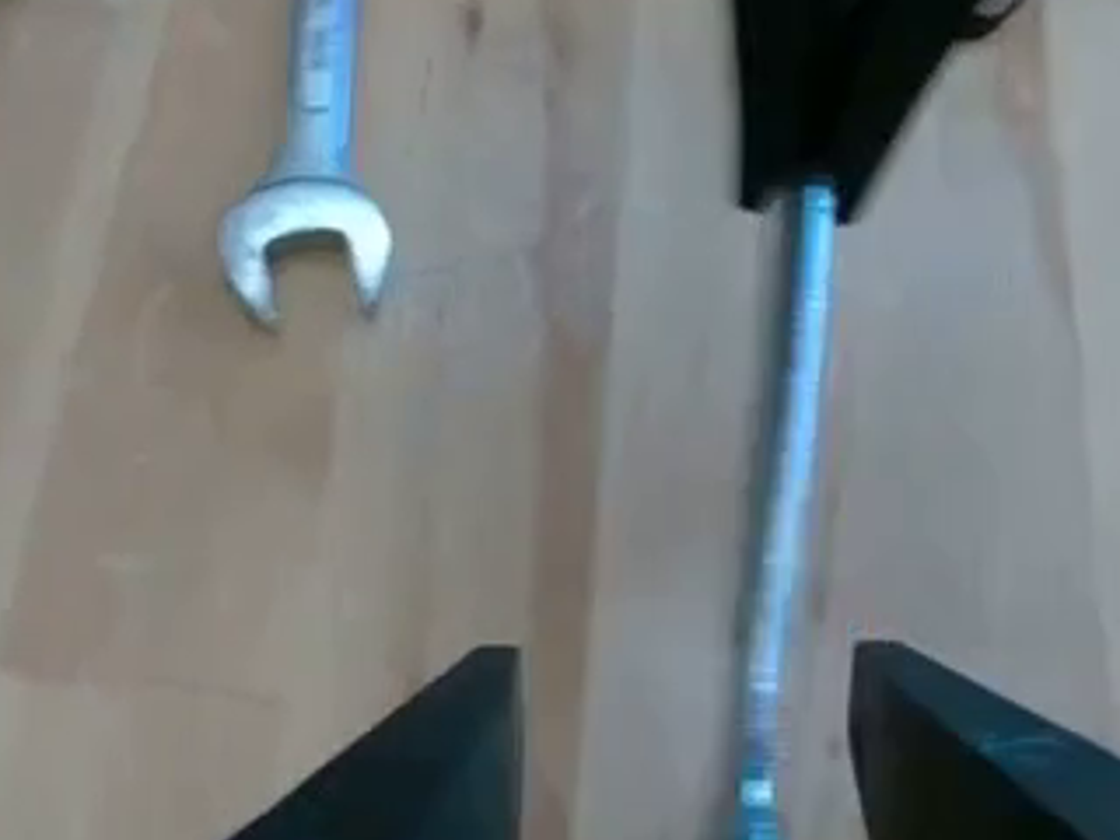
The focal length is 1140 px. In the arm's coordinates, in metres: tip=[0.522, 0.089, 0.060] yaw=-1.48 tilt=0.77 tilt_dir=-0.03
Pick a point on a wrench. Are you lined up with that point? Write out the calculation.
Wrench: at (306, 201)
Spot straight below the gripper: (604, 793)
Offset right in the image ≈ -0.052 m
Offset up in the image ≈ 0.097 m
Image right, in the arm's axes = (cos(yaw), sin(yaw)) = (cos(-1.48), sin(-1.48)) = (0.091, -0.996)
Image up, in the arm's axes = (-sin(yaw), cos(yaw)) = (0.996, 0.091)
Move = offset right × image right + offset up × image up = -0.052 × (0.091, -0.996) + 0.097 × (0.996, 0.091) = (0.092, 0.061) m
Target = tip + move = (0.522, 0.089) + (0.092, 0.061) = (0.614, 0.150) m
Length of the move = √(0.092² + 0.061²) = 0.110 m
Lined up (within 0.02 m)? 0.110 ≥ 0.02, so no
